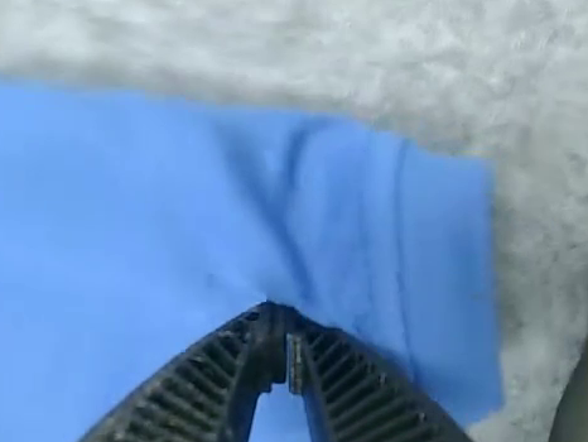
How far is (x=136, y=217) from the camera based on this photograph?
0.411ft

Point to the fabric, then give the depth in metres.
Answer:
(88, 214), 0.126 metres

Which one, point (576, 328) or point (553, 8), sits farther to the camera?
point (576, 328)

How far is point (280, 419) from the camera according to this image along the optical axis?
0.453 ft

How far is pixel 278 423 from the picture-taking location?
0.14 meters

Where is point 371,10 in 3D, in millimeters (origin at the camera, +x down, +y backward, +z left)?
(-42, -117, -16)

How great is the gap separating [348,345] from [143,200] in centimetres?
5.3

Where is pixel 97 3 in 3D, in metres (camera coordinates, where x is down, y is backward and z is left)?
(-0.044, -0.121, 0.040)

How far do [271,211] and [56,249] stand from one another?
4.9 cm

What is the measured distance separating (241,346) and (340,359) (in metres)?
0.02

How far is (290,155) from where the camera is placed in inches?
4.75

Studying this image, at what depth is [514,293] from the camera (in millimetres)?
134

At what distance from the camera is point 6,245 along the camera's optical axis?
5.09 inches

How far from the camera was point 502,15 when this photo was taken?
0.12m

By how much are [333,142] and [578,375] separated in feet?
0.27

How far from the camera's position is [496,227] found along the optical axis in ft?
0.42
